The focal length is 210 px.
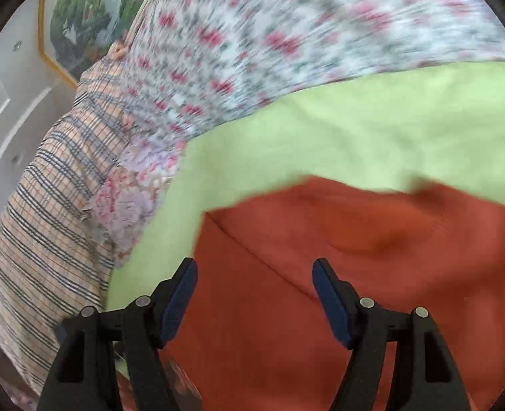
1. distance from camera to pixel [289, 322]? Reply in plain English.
About 16.9 centimeters.
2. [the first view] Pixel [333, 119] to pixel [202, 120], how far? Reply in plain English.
The distance is about 36.6 centimeters.
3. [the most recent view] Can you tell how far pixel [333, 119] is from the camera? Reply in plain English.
Maybe 26.6 centimeters.
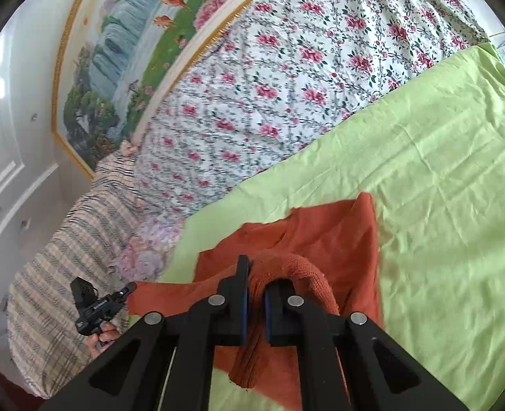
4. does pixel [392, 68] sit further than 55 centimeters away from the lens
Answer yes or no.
No
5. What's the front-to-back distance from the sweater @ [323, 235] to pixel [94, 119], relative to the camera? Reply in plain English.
Roughly 63.2 centimeters.
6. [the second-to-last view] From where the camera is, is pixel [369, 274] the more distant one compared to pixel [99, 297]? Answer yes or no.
No
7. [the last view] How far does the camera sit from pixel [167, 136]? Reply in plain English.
61.3 centimeters or so.
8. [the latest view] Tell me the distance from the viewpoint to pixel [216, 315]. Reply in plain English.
The camera is 7.3 centimeters from pixel [216, 315].
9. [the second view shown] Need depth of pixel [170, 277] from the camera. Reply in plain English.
Roughly 70.4 centimeters from the viewpoint.
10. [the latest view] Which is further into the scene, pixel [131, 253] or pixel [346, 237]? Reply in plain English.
Pixel [131, 253] is the more distant one.
